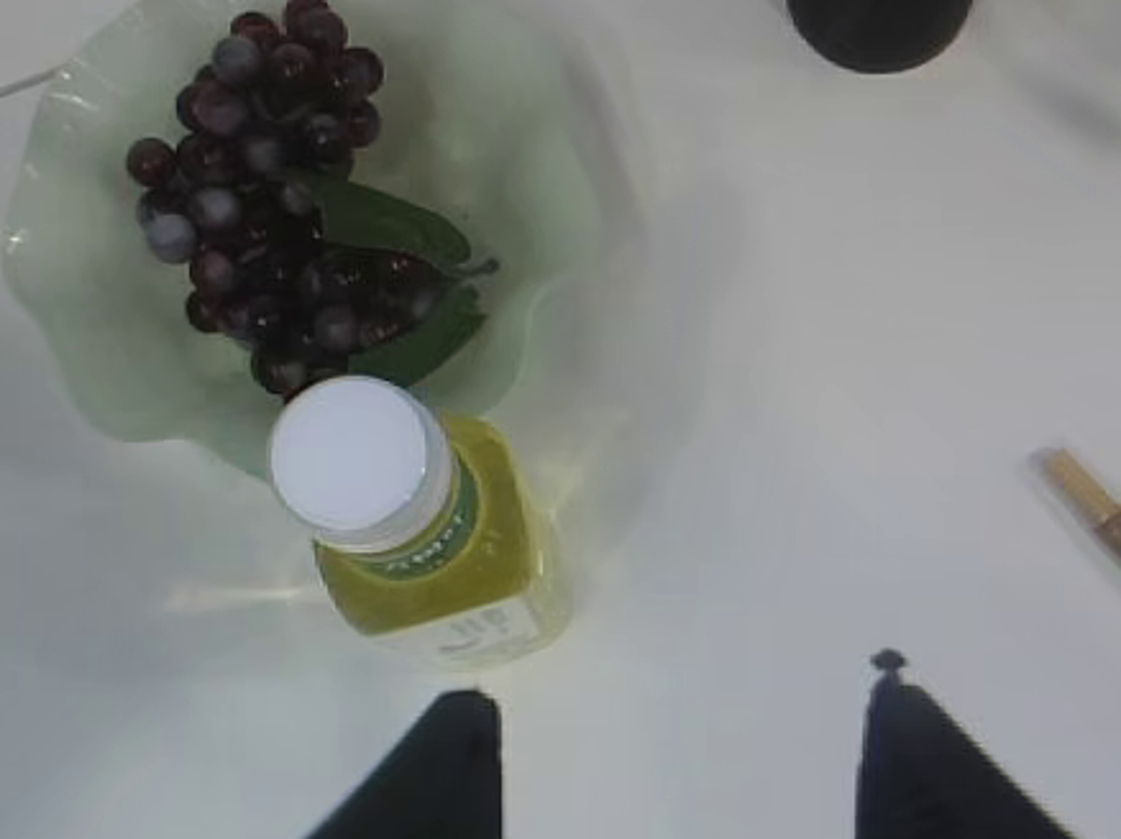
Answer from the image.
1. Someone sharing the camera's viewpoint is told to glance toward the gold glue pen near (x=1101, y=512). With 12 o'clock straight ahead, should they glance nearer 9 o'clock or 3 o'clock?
3 o'clock
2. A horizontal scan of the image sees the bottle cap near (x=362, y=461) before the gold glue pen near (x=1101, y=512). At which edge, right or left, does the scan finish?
Right
